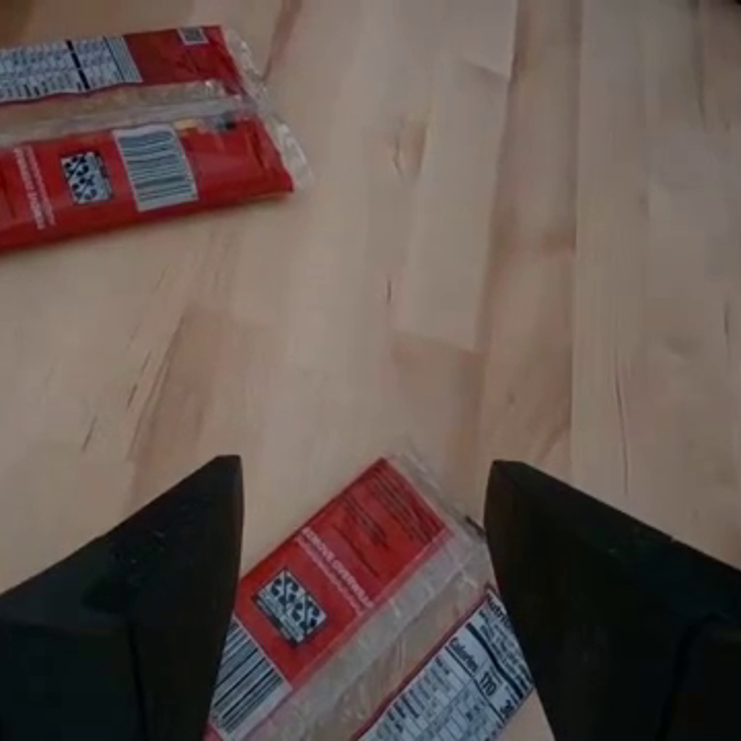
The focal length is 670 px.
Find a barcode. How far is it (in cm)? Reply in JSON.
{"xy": [159, 175], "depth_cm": 29.4}
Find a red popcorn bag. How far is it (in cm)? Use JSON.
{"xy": [36, 145], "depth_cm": 28.2}
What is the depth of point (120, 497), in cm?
25.3
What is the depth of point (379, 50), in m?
0.379
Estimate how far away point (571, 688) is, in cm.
8.0
